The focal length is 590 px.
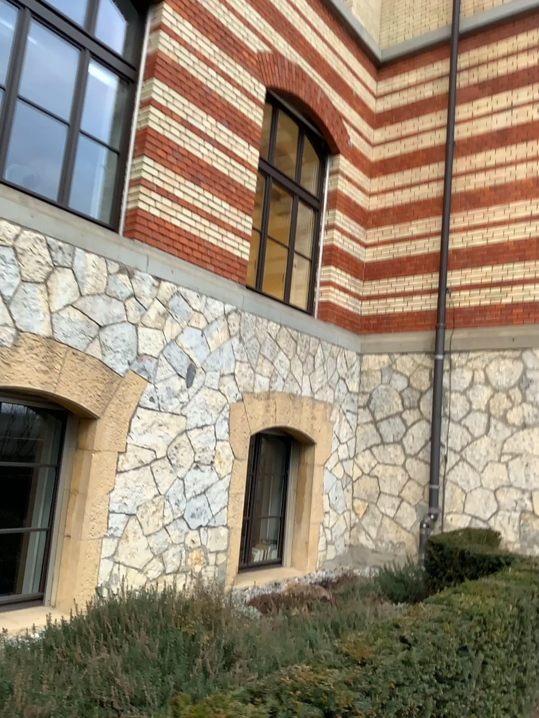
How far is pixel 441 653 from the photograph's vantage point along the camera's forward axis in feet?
7.49

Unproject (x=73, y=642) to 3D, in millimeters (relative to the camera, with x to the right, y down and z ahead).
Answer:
(-1005, 1498, 3055)

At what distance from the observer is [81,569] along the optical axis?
4734 millimetres

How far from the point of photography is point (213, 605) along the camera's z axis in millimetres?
3453

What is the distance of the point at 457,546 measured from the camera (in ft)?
15.6

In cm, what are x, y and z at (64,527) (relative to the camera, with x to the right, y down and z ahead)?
(-165, 143, 481)

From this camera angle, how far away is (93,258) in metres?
4.79

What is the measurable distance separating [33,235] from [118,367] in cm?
125

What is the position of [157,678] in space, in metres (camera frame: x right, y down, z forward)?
(-0.50, 1.47, 2.66)

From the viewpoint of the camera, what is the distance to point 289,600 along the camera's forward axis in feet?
14.6

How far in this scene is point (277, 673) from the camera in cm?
185

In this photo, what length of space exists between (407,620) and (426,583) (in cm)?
256

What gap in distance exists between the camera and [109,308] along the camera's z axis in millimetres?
4918

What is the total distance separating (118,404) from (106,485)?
2.19 feet

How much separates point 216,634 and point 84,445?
2.26m

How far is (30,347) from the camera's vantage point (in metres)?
4.32
